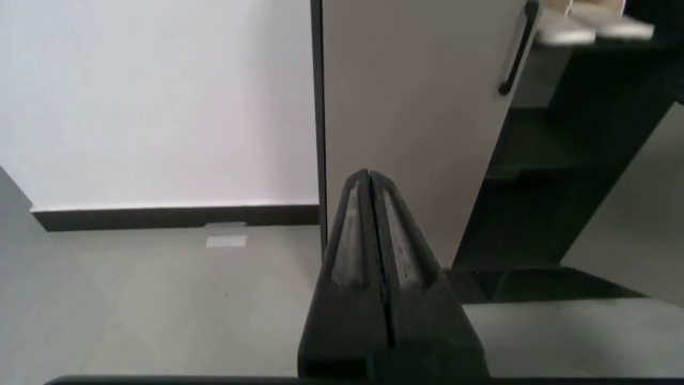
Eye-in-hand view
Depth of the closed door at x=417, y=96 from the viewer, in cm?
33.6 centimeters
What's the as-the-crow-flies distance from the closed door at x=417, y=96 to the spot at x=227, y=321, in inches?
18.3 inches
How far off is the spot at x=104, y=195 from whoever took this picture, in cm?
66.7 centimeters
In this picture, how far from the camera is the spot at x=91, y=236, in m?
0.703 meters
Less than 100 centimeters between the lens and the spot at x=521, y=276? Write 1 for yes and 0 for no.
1
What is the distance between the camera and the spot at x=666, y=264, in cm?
47.1 centimeters
